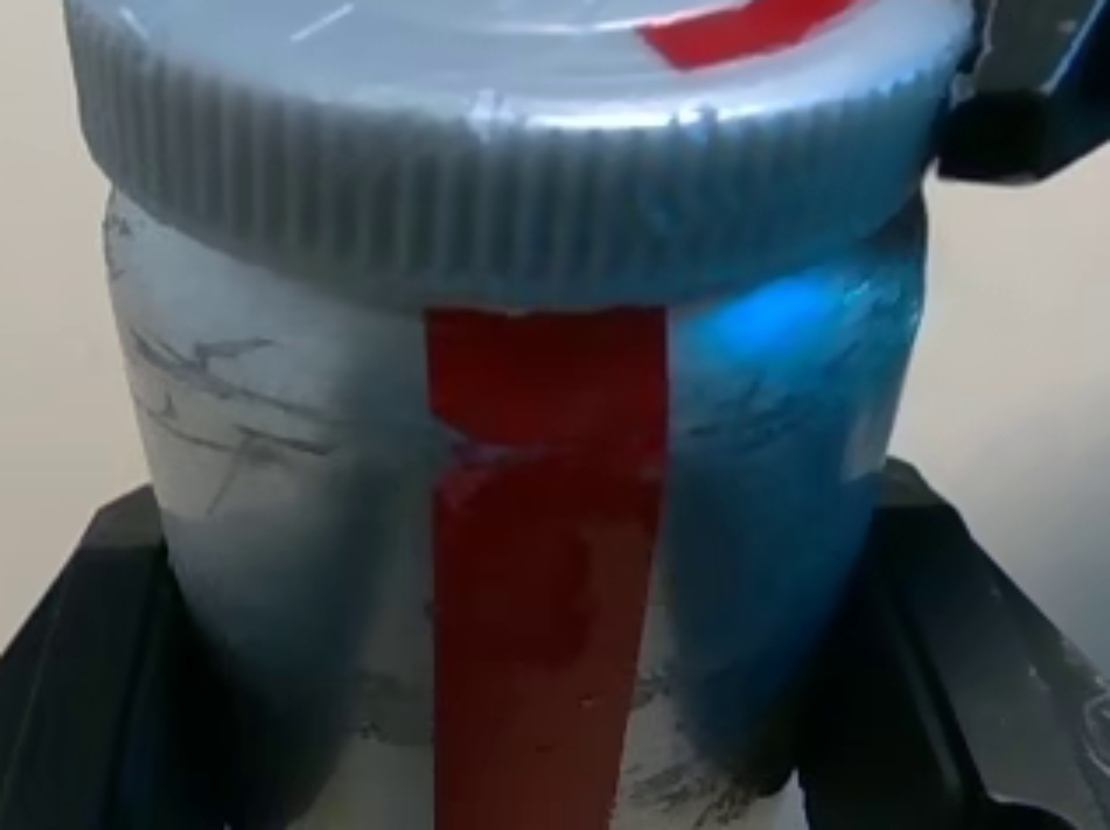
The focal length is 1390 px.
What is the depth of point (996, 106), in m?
0.073
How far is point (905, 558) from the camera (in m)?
0.096
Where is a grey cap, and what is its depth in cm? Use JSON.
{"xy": [530, 36], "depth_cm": 6.9}
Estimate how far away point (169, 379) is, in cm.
8.2
